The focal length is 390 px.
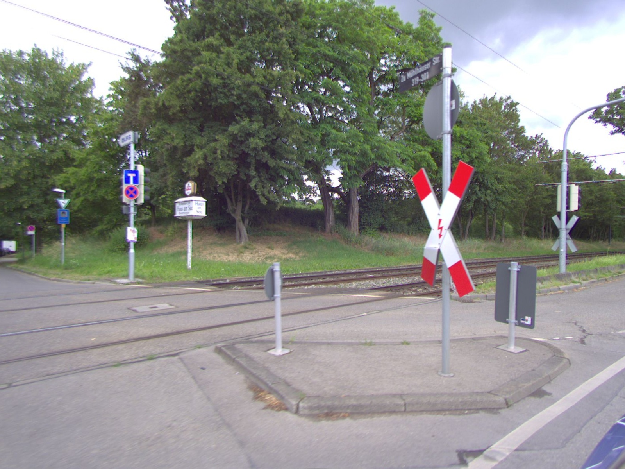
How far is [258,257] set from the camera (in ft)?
63.9

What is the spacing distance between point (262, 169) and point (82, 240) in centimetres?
2042

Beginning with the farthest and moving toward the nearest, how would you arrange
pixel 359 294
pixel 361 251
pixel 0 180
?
1. pixel 0 180
2. pixel 361 251
3. pixel 359 294

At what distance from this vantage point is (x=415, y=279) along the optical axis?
14558 millimetres

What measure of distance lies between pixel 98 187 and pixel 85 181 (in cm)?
112

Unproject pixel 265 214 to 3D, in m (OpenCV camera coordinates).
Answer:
(-3.36, -1.40, 27.76)

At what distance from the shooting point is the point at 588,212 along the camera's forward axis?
205ft

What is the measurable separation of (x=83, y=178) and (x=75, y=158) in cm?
341

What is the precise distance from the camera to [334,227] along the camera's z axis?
2621 cm

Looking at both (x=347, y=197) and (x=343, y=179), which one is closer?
(x=343, y=179)

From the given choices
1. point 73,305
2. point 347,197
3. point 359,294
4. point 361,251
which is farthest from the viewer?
point 347,197

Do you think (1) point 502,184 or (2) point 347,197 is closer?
(2) point 347,197

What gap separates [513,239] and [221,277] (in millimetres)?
39336

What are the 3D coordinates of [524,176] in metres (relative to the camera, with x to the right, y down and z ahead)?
(20.82, -5.48, 37.79)

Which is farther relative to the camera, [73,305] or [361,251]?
[361,251]

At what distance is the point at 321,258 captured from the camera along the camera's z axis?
19.8m

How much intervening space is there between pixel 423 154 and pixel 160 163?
15.5 metres

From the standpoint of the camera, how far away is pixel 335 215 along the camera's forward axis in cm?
2804

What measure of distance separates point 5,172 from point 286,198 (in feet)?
76.0

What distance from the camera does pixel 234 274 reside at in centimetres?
1414

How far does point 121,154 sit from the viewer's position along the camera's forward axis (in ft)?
86.7

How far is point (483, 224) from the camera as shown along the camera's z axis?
130 ft

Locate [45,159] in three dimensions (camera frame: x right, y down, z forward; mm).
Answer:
(-21347, -5771, 31275)
